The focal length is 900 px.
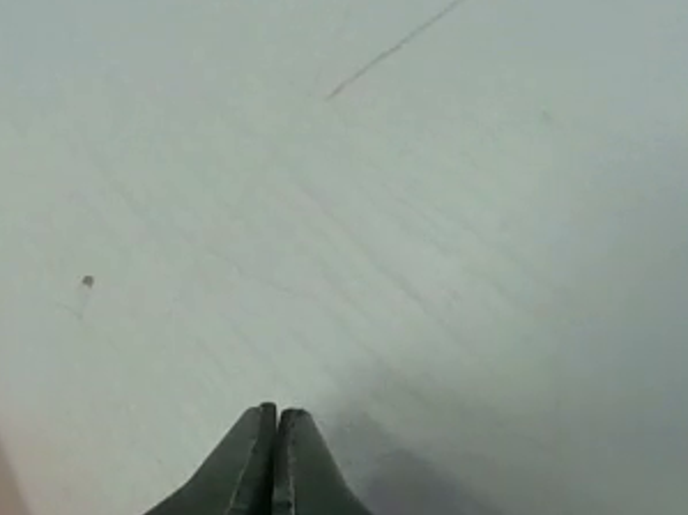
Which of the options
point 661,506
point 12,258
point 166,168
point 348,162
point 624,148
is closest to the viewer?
point 661,506

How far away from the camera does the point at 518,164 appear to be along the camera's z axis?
15.9 cm

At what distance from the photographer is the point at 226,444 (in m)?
0.123

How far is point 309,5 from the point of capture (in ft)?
0.658

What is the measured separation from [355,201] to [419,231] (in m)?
0.017

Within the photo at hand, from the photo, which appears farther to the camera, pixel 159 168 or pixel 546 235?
pixel 159 168

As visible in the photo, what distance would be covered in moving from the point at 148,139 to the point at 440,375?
101 mm

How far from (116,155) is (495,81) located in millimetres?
99

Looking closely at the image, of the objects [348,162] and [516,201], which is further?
[348,162]

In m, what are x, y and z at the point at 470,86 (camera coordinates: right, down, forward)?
(0.023, -0.031, 0.170)

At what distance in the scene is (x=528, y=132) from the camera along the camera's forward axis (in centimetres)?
16.0

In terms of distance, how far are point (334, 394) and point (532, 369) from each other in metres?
0.038

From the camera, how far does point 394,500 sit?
15.0 centimetres

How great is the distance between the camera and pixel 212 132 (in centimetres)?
20.4

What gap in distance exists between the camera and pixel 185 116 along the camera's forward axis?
8.31 inches

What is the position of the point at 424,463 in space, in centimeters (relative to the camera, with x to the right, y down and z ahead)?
(1.4, 3.5, 15.0)

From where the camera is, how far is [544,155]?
0.516 feet

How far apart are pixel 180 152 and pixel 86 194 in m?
0.031

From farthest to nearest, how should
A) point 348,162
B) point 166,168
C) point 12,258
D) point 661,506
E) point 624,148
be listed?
1. point 12,258
2. point 166,168
3. point 348,162
4. point 624,148
5. point 661,506

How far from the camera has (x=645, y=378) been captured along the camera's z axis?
135 millimetres

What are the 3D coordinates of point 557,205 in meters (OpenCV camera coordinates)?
(0.036, -0.008, 0.153)

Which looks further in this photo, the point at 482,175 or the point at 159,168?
the point at 159,168

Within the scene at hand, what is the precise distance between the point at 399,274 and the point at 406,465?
0.114ft
